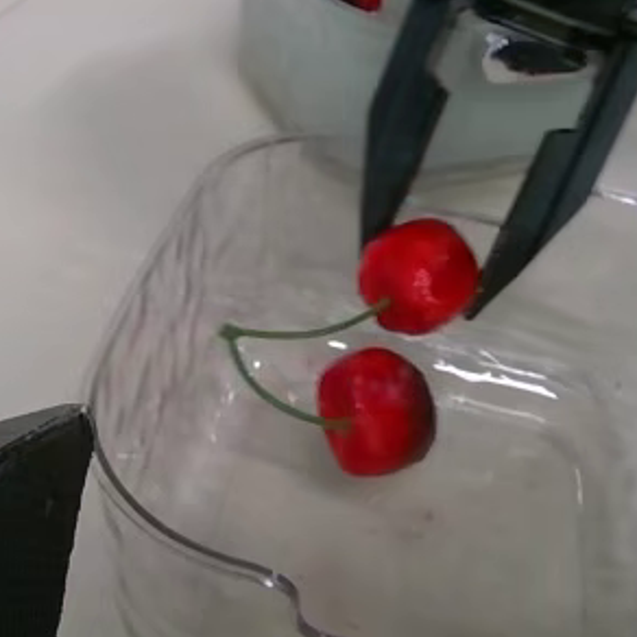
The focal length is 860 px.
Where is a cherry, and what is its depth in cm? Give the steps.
Position in the image: (417, 267)
Edges: (387, 229), (448, 320)
Size in the image = sqrt((448 - 387)^2 + (320 - 229)^2) = 110 px
Real size ≈ 2.9 cm
Distance = focal length * real size / size in the image = 860 * 2.9 / 110 = 22.7 cm
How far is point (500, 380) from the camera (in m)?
0.29
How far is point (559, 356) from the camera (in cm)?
30.3
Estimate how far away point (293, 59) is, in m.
0.35
